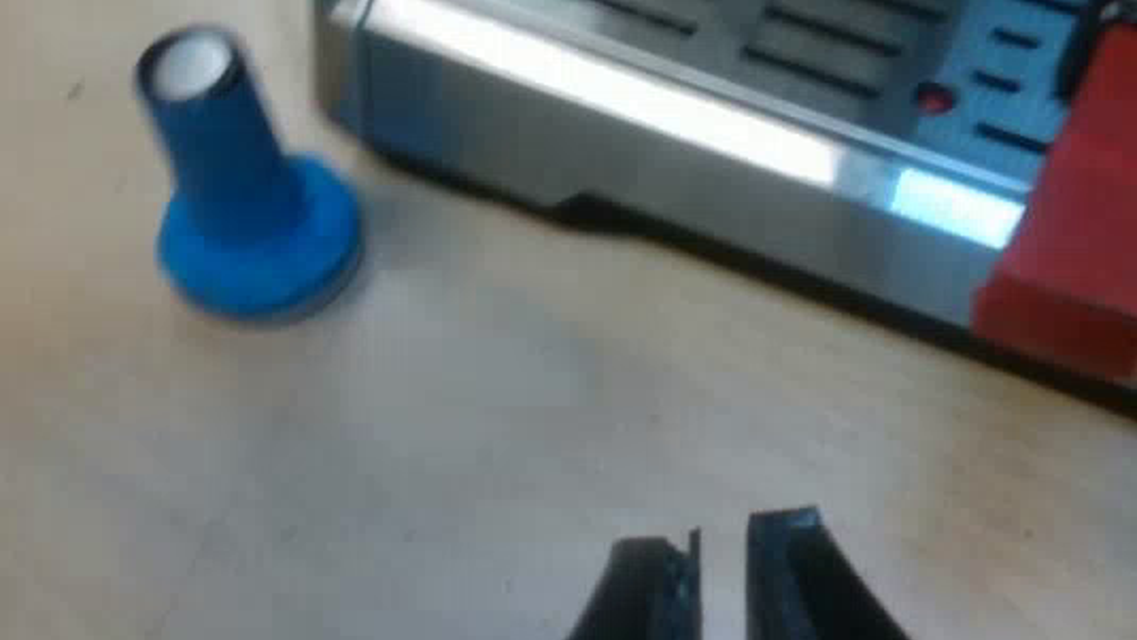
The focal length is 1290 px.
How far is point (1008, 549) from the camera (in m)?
0.312
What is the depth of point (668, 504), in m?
0.316
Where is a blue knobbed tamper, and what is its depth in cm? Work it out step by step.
Location: (234, 198)
Edges: (234, 38), (268, 314)
Size in the image = √((268 − 234)² + (314 − 38)²) = 278 px
Real size ≈ 7.2 cm
Distance = focal length × real size ÷ size in the image = 1290 × 7.2 ÷ 278 = 33.4 cm
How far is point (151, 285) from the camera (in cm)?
34.7
